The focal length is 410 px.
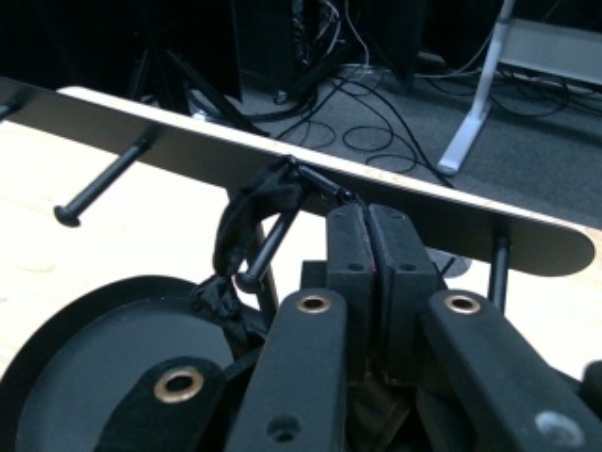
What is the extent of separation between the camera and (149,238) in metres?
0.38

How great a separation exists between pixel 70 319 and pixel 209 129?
268 mm

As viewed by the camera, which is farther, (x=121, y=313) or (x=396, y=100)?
(x=396, y=100)

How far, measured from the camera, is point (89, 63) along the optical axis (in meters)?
1.32

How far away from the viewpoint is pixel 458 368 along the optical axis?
5.9 centimetres

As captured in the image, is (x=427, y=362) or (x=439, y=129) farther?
(x=439, y=129)

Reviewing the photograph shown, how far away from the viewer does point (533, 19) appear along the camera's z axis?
127.8 cm

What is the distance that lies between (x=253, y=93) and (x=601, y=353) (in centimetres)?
169.6

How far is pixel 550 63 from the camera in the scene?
1.30m

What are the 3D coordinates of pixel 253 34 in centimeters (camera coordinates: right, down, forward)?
(-17.6, -71.0, 153.1)

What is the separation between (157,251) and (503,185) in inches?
48.65

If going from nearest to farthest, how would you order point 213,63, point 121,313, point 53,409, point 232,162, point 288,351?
point 288,351 < point 232,162 < point 53,409 < point 121,313 < point 213,63

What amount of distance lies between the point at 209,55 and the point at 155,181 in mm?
1185

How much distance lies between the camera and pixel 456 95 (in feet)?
5.51

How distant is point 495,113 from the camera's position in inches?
62.22

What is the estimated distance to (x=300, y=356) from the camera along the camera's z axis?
0.06 metres

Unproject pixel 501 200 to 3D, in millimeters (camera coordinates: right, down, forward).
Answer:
(638, -81, 1256)
